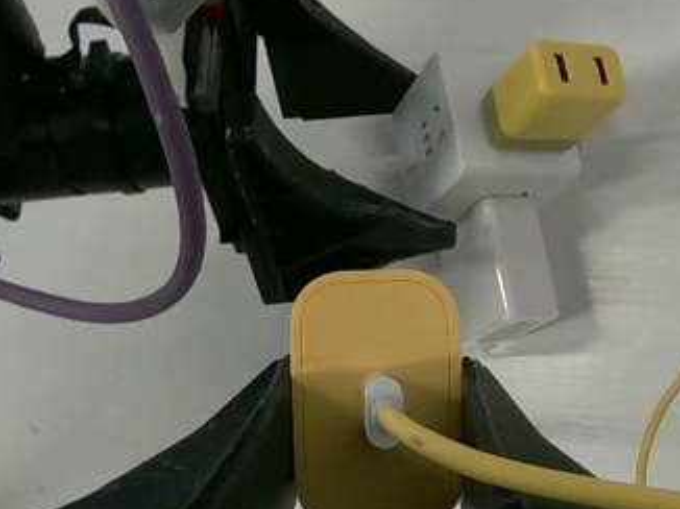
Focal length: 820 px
<question>Someone faces the lens and wants the white socket block near [455, 170]. Starting from the yellow plug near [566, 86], which way should they reach, their left or right?</question>
<answer>right</answer>
<question>After mirroring the image horizontally, which of the two has the larger x coordinate, the white socket block near [455, 170] or the yellow plug?</question>
<answer>the white socket block</answer>
